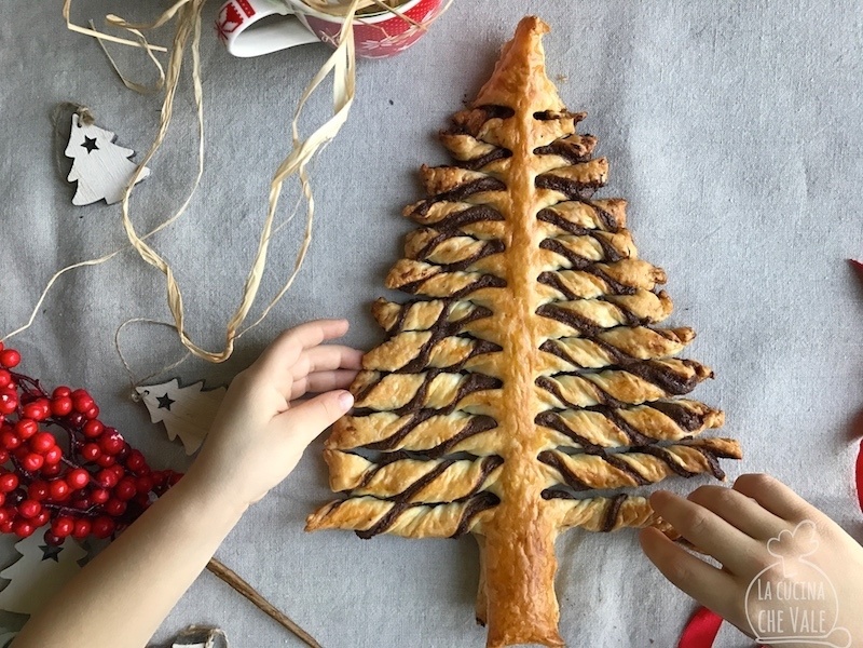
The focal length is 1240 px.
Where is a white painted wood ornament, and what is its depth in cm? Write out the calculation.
Position in the image: (98, 164)
Edge pixels: (74, 113), (115, 202)
Span in the image = sqrt((115 - 74)^2 + (202 - 113)^2) = 98 px
Real span ≈ 5.7 cm
Distance from the camera = focal length * real span / span in the image = 1240 * 5.7 / 98 = 72.1 cm
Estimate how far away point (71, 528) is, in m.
0.69
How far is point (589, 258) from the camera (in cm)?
69.4
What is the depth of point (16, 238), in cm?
72.8
